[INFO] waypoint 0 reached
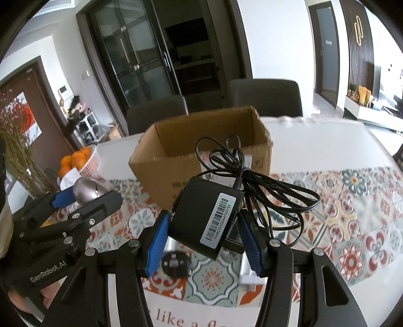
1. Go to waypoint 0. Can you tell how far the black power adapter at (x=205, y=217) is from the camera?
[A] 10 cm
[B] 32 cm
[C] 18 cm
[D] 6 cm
[A]
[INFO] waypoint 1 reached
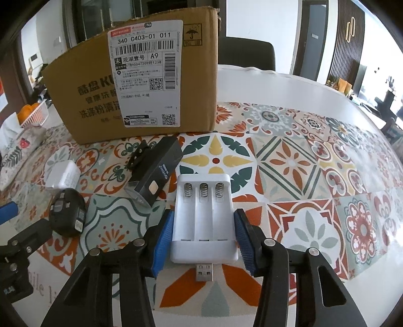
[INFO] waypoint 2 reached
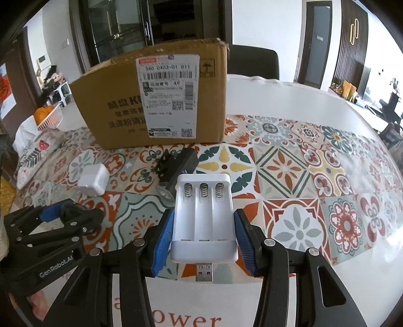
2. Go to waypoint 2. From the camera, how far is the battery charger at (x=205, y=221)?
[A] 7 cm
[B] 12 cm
[B]
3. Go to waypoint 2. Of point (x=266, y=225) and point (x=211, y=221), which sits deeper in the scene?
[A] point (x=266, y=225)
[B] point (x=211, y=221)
[A]
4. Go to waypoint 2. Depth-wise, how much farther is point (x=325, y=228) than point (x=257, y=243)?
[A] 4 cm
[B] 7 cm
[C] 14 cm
[B]
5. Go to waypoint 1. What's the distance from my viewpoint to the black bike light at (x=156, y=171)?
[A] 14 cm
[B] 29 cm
[A]
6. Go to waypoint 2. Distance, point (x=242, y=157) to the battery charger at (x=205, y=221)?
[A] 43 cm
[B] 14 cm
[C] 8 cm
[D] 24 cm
[B]
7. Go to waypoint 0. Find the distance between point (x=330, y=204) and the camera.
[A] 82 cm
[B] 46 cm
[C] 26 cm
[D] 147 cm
[C]
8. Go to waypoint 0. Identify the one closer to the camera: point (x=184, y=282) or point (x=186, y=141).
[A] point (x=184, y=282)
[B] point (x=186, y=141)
[A]
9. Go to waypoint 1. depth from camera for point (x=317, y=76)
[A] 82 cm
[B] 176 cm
[B]
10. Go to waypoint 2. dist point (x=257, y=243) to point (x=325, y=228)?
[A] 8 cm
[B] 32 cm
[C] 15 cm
[C]
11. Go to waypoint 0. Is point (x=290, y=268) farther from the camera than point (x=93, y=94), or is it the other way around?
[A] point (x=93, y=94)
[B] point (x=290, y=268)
[A]
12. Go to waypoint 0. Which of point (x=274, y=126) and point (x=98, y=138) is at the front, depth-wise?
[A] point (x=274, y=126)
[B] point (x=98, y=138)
[A]
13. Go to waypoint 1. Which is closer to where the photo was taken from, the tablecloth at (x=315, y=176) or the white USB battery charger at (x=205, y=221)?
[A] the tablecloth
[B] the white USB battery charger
[B]
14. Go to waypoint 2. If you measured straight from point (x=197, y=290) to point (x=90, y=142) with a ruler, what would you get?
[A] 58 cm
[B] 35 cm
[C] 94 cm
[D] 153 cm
[B]
